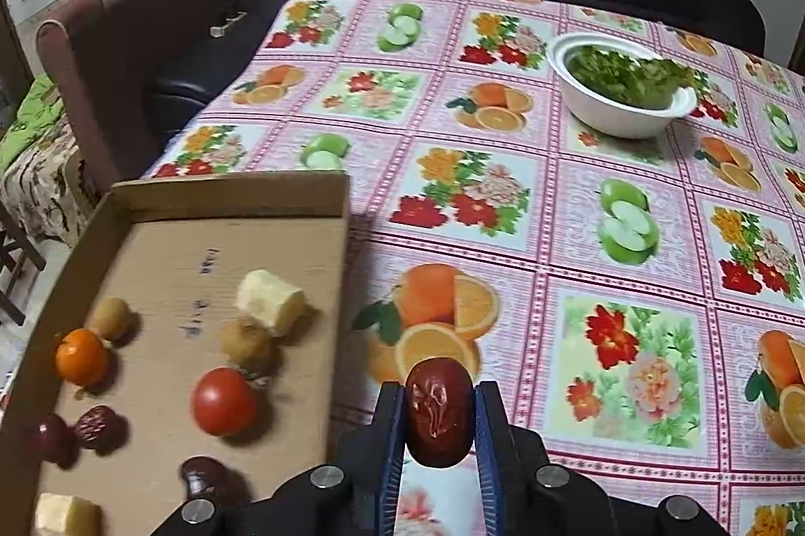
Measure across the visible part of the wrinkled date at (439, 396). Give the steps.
Physical size ≈ 3.1 cm
Edge pixels: (439, 357), (439, 467)
Size in the image = 467 − 357 = 110 px
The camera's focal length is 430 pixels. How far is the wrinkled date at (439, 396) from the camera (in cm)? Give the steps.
Distance = focal length × physical size ÷ size in the image = 430 × 3.1 ÷ 110 = 12.1 cm
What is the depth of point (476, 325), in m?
0.244
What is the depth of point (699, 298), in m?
0.253
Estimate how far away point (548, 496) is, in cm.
7.3
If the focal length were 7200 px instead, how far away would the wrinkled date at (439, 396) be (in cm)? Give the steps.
Distance = focal length × physical size ÷ size in the image = 7200 × 3.1 ÷ 110 = 202.9 cm
